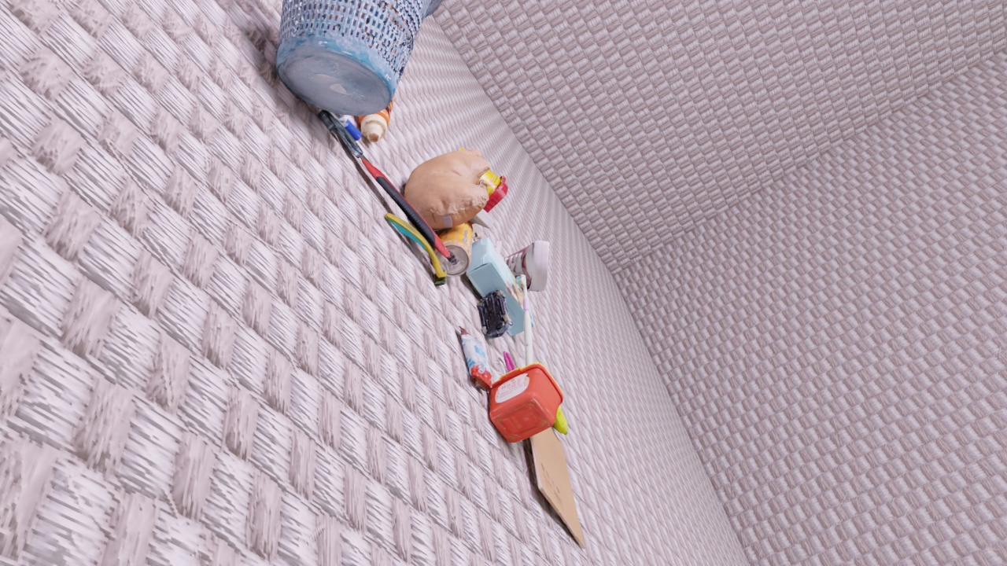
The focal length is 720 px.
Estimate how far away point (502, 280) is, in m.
1.233
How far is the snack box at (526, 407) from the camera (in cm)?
98.1
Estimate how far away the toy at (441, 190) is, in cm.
118.5
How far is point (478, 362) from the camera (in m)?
0.992
